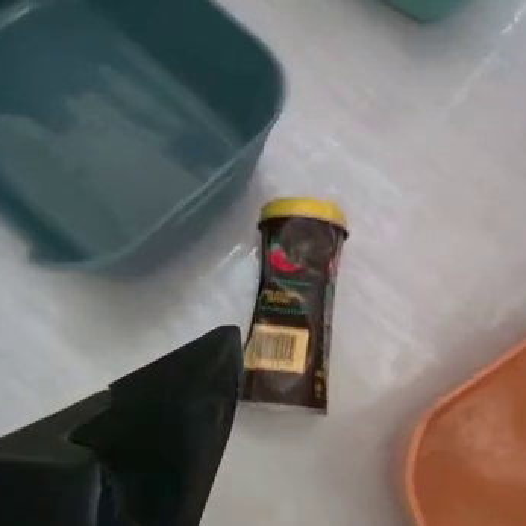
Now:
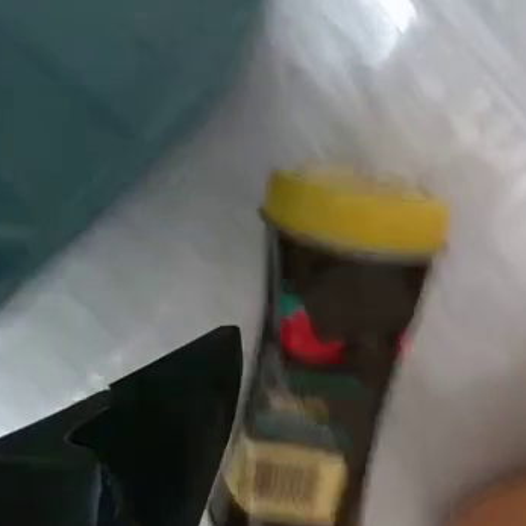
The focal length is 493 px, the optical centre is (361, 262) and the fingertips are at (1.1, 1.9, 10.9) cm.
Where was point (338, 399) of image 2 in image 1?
[303, 292]
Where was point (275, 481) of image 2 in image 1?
[270, 346]
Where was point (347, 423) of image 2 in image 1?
[309, 305]
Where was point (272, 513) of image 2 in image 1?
[269, 366]
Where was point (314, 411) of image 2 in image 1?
[291, 299]
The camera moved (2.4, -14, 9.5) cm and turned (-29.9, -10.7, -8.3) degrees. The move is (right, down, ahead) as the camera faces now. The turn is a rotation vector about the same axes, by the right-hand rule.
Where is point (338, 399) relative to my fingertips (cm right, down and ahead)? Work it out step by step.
In image 1: (303, 292)
Lens distortion: small
Without the rotation = (303, 292) rotated by (29.9, 10.7, 8.3) degrees = (412, 15)
Disparity in y = 15 − 399 = -384 px
Pixels from centre = 15 − 262 = -247 px
Depth = (focal length × move down − pixels from centre × move ahead) / disparity = (493 × (-14) − (-247) × 9.5) / (-384) = (-6902 − (-2346.5)) / (-384) = -4555.5 / (-384) = 11.9 cm
Right of the camera = (x − centre x) × depth / focal length = (338 − 361) × 11.9 / 493 = -0.6 cm
Down from the camera = (y − centre y) × depth / focal length = (399 − 262) × 11.9 / 493 = 3.3 cm
From the fingertips = (right, down, depth) − fingertips = (-0.6, 3.3, 11.9) − (1.1, 1.9, 10.9) = (-1.7, 1.4, 1.0) cm
Is that point where the fingertips would close? maybe
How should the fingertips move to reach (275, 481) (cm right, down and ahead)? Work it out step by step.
In image 1: (270, 346)
Lens distortion: small
Without the rotation = (270, 346) rotated by (29.9, 10.7, 8.3) degrees = (371, 73)
Disparity in y = 73 − 481 = -408 px
Pixels from centre = 73 − 262 = -189 px
Depth = (focal length × move down − pixels from centre × move ahead) / disparity = (493 × (-14) − (-189) × 9.5) / (-408) = (-6902 − (-1795.5)) / (-408) = -5106.5 / (-408) = 12.5 cm
Right of the camera = (x − centre x) × depth / focal length = (275 − 361) × 12.5 / 493 = -2.2 cm
Down from the camera = (y − centre y) × depth / focal length = (481 − 262) × 12.5 / 493 = 5.6 cm
From the fingertips = (right, down, depth) − fingertips = (-2.2, 5.6, 12.5) − (1.1, 1.9, 10.9) = (-3.3, 3.7, 1.6) cm
Is that point where the fingertips would close? no
